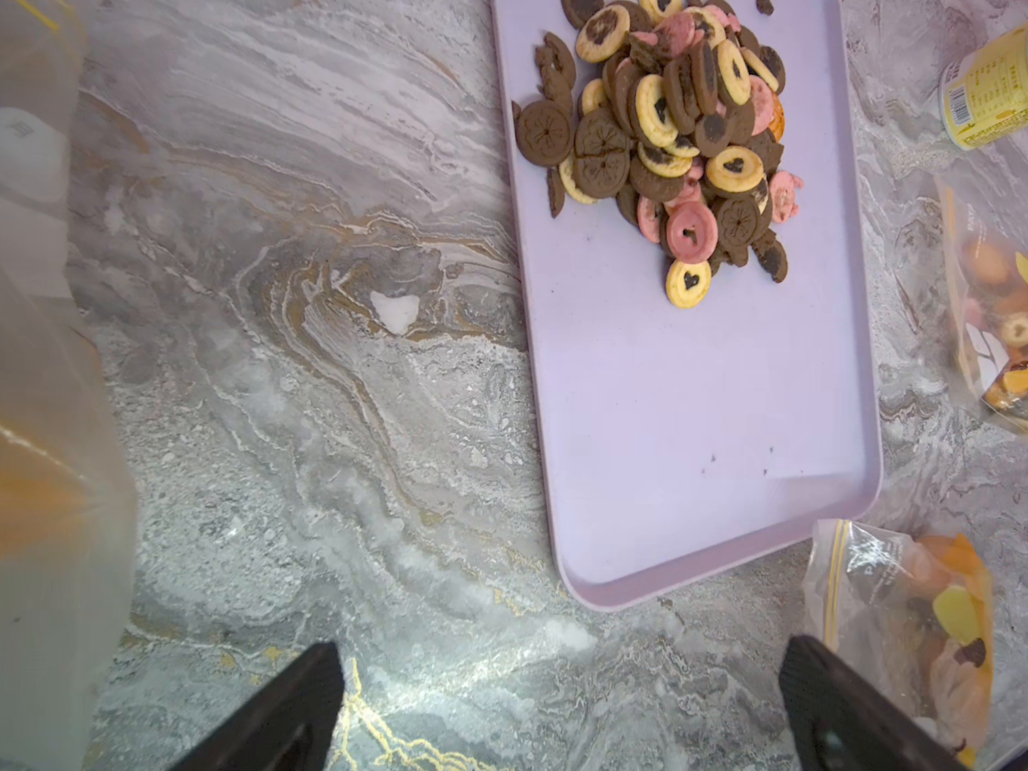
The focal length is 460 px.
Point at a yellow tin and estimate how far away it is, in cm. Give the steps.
Pixel: (1012, 83)
Opposite edges: (989, 43), (1026, 126)
Size in pixels = sqrt((1026 - 989)**2 + (126 - 43)**2) = 91 px
True size ~ 7.1 cm
Depth = focal length * true size / size in pixels = 460 * 7.1 / 91 = 35.9 cm
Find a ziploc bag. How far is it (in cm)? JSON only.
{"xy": [898, 596], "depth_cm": 29.2}
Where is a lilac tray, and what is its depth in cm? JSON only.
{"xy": [708, 412], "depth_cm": 28.5}
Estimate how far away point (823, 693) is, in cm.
8.2
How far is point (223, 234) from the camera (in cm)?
18.3
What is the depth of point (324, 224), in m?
0.199
